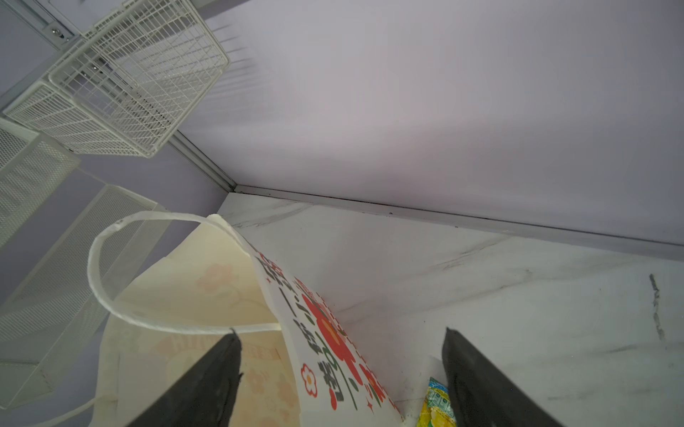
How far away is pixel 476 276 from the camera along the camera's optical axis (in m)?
0.36

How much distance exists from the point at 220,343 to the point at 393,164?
346mm

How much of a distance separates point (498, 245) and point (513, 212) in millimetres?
52

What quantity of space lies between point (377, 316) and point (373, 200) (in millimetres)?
207

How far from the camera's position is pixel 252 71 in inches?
13.63

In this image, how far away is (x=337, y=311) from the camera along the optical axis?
414 millimetres

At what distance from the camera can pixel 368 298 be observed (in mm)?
404

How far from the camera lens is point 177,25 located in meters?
0.29

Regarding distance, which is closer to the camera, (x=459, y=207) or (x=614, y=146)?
(x=614, y=146)

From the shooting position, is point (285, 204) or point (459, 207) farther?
point (285, 204)

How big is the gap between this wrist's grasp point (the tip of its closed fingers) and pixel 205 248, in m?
0.18

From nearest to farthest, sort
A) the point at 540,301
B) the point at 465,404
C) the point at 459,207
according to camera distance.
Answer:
the point at 465,404 < the point at 540,301 < the point at 459,207

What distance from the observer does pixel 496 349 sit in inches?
12.17

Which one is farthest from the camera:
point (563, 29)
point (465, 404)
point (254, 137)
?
point (254, 137)

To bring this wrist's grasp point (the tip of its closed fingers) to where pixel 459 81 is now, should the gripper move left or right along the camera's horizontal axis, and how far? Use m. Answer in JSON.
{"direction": "right", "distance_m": 0.125}

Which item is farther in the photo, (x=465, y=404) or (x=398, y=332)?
(x=398, y=332)

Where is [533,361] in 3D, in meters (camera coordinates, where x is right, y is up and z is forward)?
(0.238, -0.176, 0.290)

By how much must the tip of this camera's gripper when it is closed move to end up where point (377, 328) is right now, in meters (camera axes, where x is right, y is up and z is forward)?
(0.063, -0.129, 0.282)

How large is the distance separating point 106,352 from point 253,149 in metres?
0.40

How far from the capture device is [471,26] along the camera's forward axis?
20.4 cm

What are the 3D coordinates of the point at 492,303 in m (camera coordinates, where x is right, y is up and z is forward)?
(0.216, -0.127, 0.334)

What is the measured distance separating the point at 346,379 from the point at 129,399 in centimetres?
16.6

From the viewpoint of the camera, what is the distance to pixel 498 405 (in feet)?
0.20

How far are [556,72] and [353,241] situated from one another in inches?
13.85

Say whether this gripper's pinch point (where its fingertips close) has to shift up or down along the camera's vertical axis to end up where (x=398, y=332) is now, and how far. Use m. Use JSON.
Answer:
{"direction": "down", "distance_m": 0.128}

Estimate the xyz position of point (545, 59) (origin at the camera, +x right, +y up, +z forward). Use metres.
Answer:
(0.176, 0.116, 0.202)

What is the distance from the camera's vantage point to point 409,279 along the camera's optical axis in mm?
393
